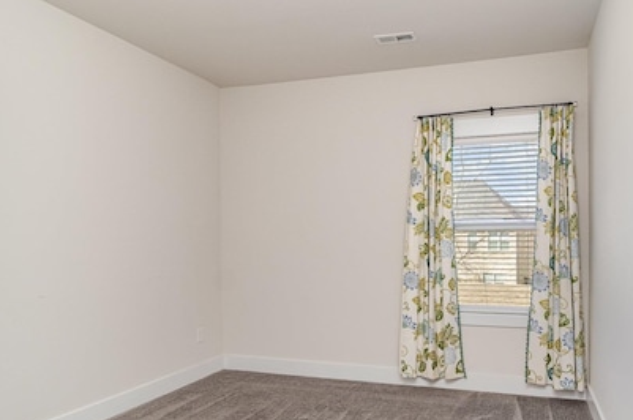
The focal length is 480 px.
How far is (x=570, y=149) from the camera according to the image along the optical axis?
333cm

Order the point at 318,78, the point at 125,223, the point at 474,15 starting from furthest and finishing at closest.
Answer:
the point at 318,78 > the point at 125,223 > the point at 474,15

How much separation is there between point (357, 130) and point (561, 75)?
1.62 meters

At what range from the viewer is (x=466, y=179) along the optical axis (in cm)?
377

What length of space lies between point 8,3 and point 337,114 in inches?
87.7

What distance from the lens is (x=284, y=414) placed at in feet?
10.6

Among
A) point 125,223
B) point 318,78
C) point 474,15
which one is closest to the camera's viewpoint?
point 474,15

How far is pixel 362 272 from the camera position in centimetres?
401

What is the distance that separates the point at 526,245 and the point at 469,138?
0.95 metres

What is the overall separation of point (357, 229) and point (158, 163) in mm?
1626

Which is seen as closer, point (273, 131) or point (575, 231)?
point (575, 231)

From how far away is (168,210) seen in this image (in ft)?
13.0

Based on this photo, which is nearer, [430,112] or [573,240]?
[573,240]

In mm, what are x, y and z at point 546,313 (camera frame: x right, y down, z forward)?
(1694, 756, 3301)

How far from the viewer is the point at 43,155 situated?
10.0ft

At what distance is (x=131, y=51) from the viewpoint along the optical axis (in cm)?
372

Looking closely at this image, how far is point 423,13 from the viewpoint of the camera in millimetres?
2990

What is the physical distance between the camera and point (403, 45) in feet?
11.3

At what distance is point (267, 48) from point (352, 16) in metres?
0.80

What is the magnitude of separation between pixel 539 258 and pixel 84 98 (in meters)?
3.25

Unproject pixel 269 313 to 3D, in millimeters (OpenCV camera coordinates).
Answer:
(-415, 943, 4360)

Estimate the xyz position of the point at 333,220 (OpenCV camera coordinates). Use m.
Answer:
(0.16, 0.10, 4.15)

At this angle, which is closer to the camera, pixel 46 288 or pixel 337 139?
pixel 46 288
